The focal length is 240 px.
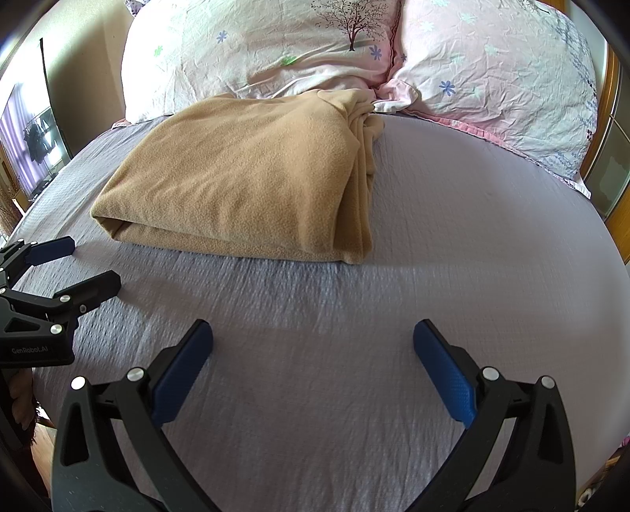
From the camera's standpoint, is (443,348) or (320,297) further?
(320,297)

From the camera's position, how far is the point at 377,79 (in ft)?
0.957

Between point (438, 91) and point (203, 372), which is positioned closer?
point (203, 372)

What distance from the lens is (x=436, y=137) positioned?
0.847 feet

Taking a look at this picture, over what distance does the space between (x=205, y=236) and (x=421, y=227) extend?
13.7 cm

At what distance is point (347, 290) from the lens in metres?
0.126

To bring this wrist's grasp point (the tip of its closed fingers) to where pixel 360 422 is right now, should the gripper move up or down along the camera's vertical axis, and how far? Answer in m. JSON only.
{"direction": "down", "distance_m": 0.034}

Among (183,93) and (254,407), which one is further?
(183,93)

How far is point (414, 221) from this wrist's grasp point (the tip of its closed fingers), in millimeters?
98

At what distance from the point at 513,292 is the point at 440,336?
0.289 ft

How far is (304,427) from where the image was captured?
0.276ft

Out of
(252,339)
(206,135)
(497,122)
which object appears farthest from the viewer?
(497,122)

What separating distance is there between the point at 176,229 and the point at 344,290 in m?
0.097

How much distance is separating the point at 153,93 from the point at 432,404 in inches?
22.62

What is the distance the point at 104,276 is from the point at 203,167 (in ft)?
0.301

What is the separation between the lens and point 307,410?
0.089m

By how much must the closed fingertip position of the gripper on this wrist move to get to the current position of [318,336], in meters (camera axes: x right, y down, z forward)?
(0.002, 0.001, -0.018)

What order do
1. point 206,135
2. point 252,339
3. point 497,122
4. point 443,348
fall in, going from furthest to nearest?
1. point 497,122
2. point 206,135
3. point 252,339
4. point 443,348

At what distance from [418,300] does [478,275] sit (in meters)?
0.052

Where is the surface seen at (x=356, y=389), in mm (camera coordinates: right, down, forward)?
(19, 58, 95)

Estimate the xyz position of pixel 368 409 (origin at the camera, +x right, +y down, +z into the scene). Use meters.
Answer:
(0.024, 0.066, 0.089)

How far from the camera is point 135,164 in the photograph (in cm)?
13.0

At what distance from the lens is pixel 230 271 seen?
0.134 metres

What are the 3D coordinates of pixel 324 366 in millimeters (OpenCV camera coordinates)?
(5, 49, 102)

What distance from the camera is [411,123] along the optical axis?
284 mm

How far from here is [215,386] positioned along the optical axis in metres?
0.095

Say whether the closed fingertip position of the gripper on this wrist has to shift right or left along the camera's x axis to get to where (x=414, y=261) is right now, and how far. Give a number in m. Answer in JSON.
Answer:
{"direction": "right", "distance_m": 0.060}
